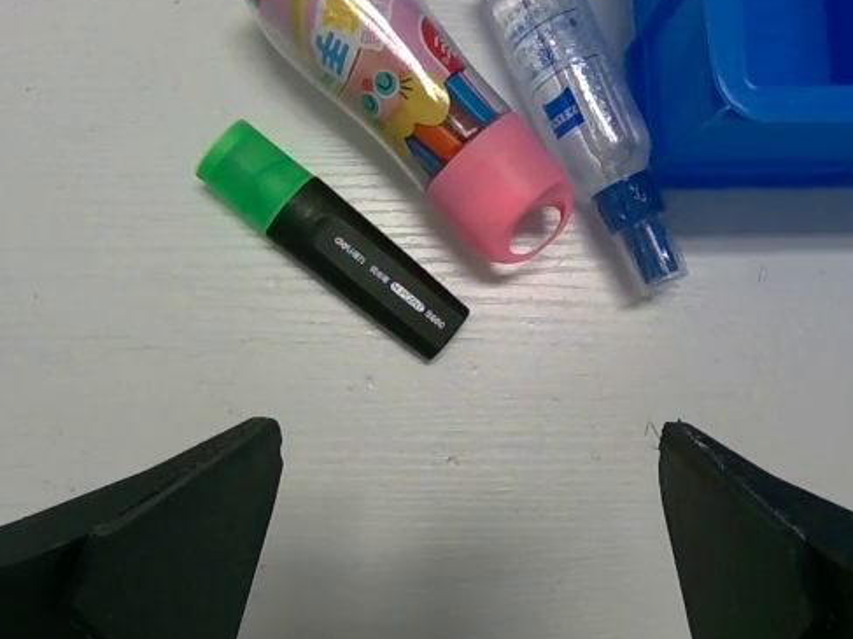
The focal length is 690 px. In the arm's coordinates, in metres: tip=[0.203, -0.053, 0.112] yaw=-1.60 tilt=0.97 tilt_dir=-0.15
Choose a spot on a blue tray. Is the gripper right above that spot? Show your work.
Blue tray: pixel (803, 58)
Going straight down, the gripper lands at: (431, 425)
Error right in the image ≈ 0.148 m
Error up in the image ≈ 0.146 m
Image right, in the arm's axes = (cos(yaw), sin(yaw)) = (cos(-1.60), sin(-1.60)) = (-0.029, -1.000)
Image up, in the arm's axes = (-sin(yaw), cos(yaw)) = (1.000, -0.029)
Move = error right × image right + error up × image up = 0.148 × (-0.029, -1.000) + 0.146 × (1.000, -0.029) = (0.142, -0.152) m
Target = tip + move = (0.203, -0.053) + (0.142, -0.152) = (0.345, -0.205) m
Distance to move = √(0.142² + (-0.152)²) = 0.208 m
Lined up (within 0.02 m)? 0.208 ≥ 0.02, so no
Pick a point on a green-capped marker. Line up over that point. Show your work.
Green-capped marker: pixel (281, 198)
Going straight down, the gripper lands at: (431, 425)
Error right in the image ≈ -0.052 m
Error up in the image ≈ 0.077 m
Image right, in the arm's axes = (cos(yaw), sin(yaw)) = (cos(-1.60), sin(-1.60)) = (-0.029, -1.000)
Image up, in the arm's axes = (-sin(yaw), cos(yaw)) = (1.000, -0.029)
Move = error right × image right + error up × image up = -0.052 × (-0.029, -1.000) + 0.077 × (1.000, -0.029) = (0.079, 0.050) m
Target = tip + move = (0.203, -0.053) + (0.079, 0.050) = (0.282, -0.003) m
Distance to move = √(0.079² + 0.050²) = 0.093 m
Lined up before the move (within 0.02 m)? 0.093 ≥ 0.02, so no
